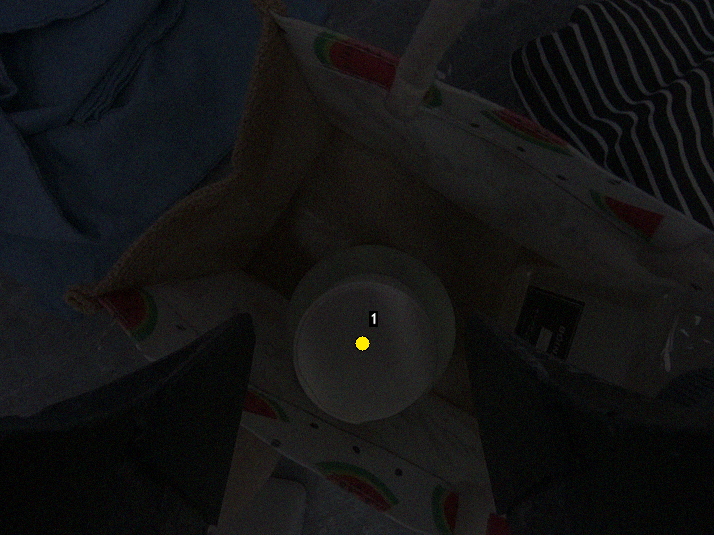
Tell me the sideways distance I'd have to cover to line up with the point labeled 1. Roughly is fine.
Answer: 2 millimetres to the right
